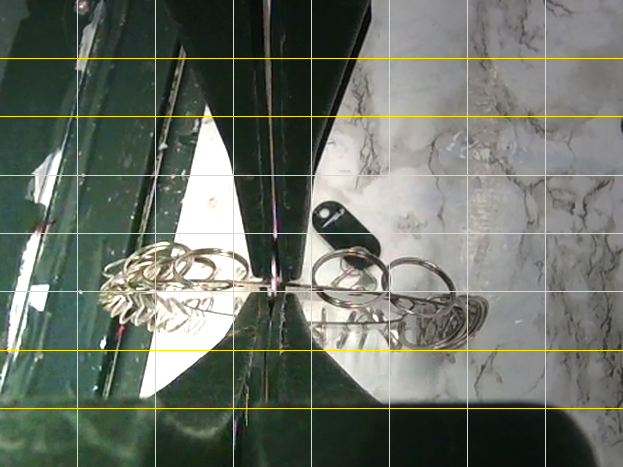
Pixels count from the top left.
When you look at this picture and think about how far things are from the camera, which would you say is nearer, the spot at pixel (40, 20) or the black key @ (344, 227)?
The black key @ (344, 227)
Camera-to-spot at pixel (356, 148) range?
337 mm
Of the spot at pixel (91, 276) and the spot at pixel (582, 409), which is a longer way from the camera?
The spot at pixel (91, 276)
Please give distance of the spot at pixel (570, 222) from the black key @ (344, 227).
126 mm
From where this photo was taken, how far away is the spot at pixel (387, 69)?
346 mm
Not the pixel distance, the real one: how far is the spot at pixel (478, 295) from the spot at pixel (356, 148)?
112 mm
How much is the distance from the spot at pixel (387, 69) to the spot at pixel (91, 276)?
227 mm
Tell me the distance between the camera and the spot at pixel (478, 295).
309 mm
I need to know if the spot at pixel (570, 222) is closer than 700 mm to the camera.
Yes
